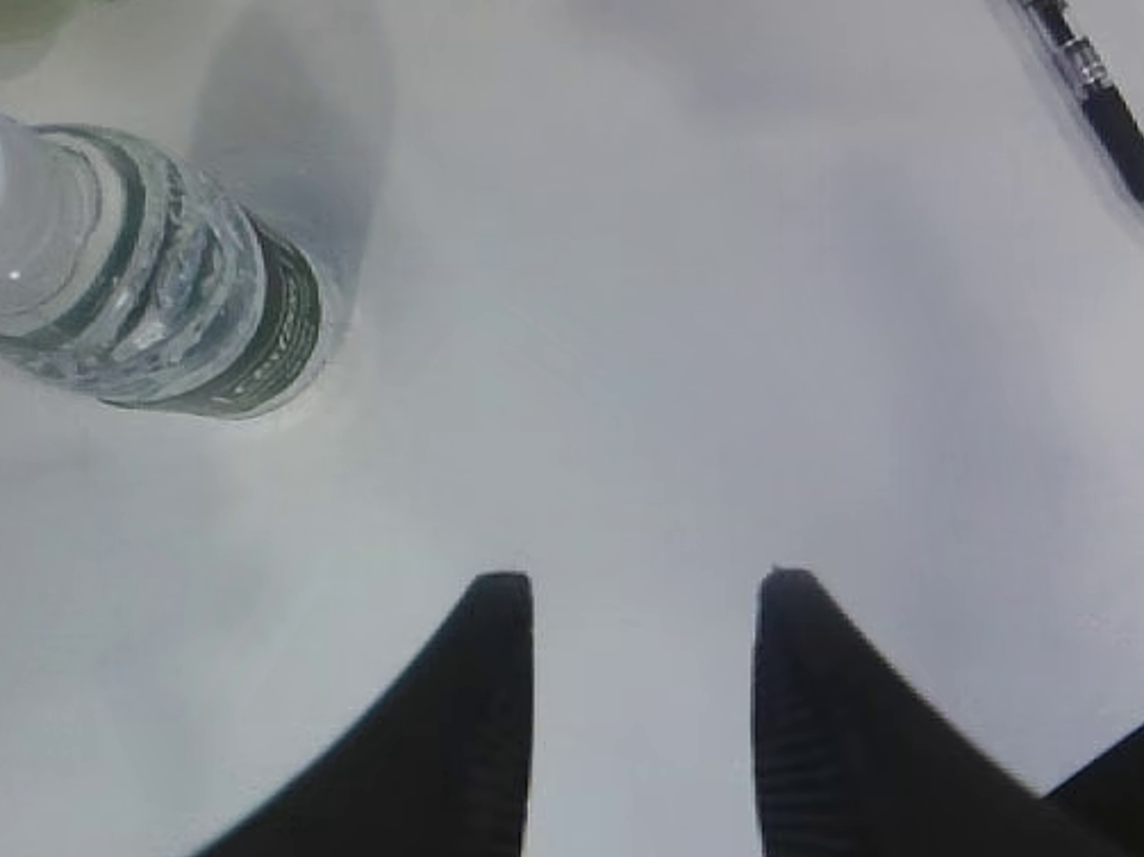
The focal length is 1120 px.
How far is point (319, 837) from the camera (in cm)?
7.2
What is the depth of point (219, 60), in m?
0.376
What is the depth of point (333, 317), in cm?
35.4
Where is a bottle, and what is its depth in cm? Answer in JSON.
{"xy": [92, 258], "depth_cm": 22.7}
